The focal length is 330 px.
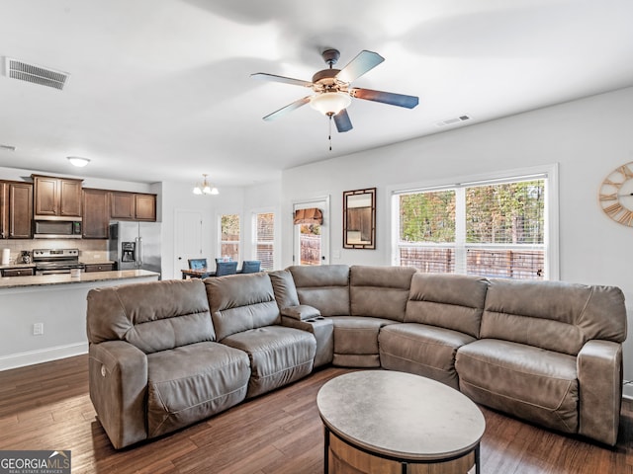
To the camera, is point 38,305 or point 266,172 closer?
point 38,305

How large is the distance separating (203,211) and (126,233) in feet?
6.12

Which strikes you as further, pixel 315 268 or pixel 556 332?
pixel 315 268

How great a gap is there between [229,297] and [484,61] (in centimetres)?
290

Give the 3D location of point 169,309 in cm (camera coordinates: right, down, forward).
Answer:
(-124, 61, 281)

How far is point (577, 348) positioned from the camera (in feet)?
8.53

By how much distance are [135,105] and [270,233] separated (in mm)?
4616

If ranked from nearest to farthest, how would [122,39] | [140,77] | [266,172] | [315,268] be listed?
[122,39] → [140,77] → [315,268] → [266,172]

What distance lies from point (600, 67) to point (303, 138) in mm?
2984

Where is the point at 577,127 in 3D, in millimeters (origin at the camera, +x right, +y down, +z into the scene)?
(2508, -1052, 3203)

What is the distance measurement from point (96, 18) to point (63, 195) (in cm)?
561

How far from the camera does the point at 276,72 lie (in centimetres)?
265

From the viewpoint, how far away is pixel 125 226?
674cm

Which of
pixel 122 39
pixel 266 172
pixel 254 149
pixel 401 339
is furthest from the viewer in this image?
pixel 266 172

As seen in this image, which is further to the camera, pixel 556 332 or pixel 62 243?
pixel 62 243

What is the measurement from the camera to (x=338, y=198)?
5324 millimetres

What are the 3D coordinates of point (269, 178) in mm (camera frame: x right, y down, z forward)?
(-1007, -1262, 7137)

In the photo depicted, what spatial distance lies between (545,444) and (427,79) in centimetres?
282

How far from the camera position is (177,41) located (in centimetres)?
220

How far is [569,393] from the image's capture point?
222 cm

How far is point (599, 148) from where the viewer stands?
3.08 meters

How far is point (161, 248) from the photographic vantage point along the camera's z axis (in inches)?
289

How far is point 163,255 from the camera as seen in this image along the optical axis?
742 cm
